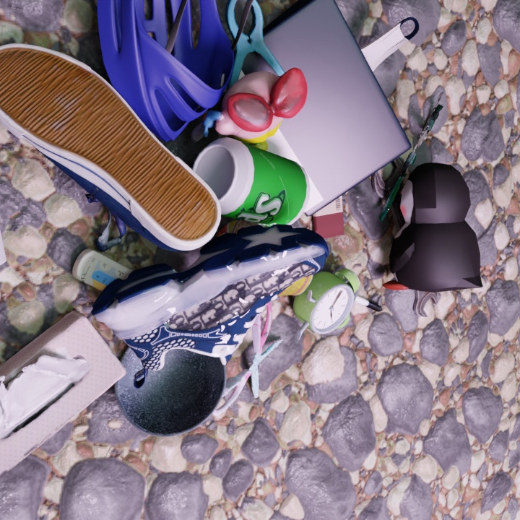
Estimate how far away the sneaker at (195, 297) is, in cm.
75.1
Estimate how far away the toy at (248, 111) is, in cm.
77.2
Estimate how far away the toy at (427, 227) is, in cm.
96.0
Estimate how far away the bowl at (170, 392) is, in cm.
80.7
